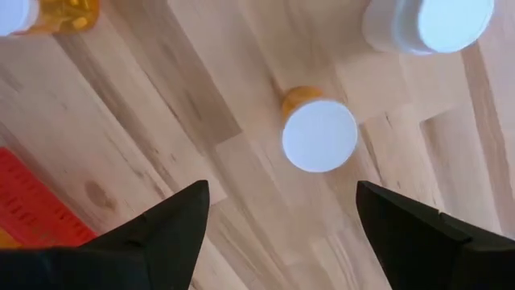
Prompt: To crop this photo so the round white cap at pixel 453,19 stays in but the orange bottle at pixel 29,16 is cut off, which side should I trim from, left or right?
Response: left

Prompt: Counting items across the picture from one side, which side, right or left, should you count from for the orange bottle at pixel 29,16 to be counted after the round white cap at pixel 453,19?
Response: right

